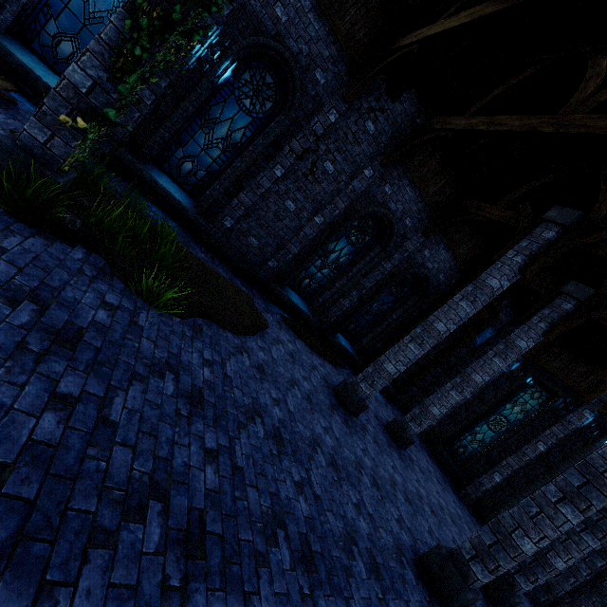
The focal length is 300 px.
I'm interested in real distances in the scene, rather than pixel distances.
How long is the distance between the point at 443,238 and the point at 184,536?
11171mm

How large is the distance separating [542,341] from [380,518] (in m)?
11.9

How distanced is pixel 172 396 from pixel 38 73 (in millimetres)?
6972

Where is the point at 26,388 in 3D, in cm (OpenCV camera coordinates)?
(-207, 63, 227)

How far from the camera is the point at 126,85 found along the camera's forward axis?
140 inches

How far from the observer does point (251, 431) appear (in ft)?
13.5

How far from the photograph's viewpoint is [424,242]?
1073 cm

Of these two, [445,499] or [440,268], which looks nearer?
[445,499]

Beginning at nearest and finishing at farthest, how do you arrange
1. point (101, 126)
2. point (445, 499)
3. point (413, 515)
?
point (101, 126)
point (413, 515)
point (445, 499)

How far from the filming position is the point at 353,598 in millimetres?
3375

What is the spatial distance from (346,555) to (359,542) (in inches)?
20.4

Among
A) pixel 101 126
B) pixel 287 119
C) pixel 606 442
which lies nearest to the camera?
pixel 101 126

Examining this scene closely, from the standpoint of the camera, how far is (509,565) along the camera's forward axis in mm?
4691

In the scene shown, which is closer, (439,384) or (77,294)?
(77,294)

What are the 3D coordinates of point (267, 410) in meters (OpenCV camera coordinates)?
(-0.57, 1.71, 4.87)

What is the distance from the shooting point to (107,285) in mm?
3922

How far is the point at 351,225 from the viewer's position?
32.9ft

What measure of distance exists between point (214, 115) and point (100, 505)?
321 inches

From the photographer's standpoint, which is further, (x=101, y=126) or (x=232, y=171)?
(x=232, y=171)

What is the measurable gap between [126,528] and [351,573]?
2.90 meters

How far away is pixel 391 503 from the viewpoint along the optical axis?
6.09 meters

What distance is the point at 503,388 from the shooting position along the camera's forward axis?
43.3ft

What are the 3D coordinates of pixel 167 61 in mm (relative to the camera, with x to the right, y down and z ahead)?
(-1730, -3080, 3857)
